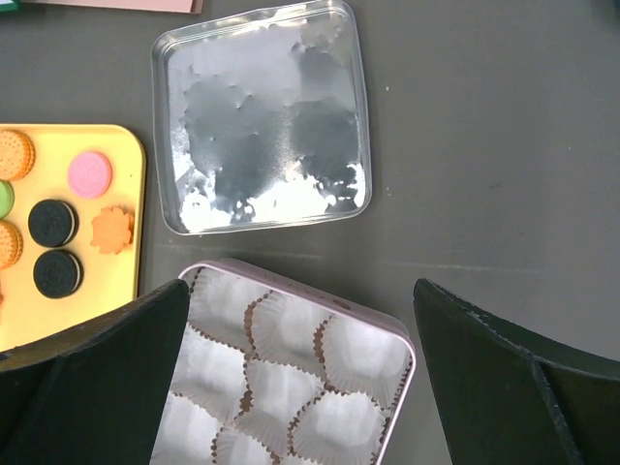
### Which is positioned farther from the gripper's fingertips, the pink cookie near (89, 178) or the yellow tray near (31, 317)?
yellow tray

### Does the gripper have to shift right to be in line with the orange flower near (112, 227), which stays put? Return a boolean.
false

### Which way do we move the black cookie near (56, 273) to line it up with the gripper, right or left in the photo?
right

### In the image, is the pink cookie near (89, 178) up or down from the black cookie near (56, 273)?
up

